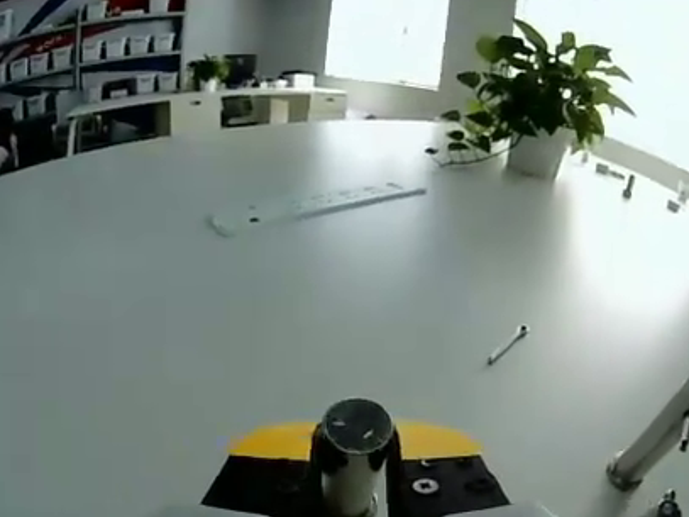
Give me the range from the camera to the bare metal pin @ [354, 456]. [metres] 0.086 m.
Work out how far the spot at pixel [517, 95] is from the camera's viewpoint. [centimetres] 62.7 cm.
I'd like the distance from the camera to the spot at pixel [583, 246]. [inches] 15.1 in.
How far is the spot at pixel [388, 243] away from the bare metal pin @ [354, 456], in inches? 10.2 in.
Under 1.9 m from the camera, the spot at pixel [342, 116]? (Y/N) N.
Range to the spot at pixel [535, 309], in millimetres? 257 mm.
